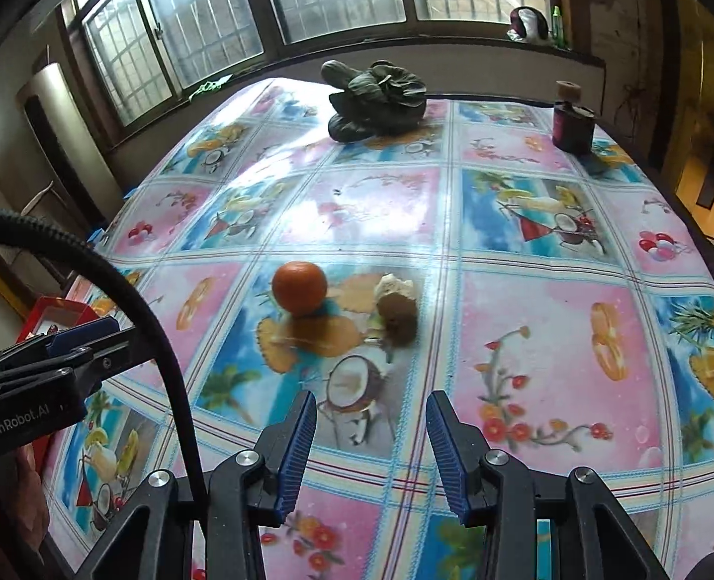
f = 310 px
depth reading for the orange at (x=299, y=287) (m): 0.178
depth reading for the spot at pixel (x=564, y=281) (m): 0.170
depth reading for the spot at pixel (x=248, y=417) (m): 0.156
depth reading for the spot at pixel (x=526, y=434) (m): 0.119
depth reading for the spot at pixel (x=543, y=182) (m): 0.250
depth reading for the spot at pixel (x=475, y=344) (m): 0.158
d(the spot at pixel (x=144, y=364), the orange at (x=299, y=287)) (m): 0.153
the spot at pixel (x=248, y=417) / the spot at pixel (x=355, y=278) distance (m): 0.113
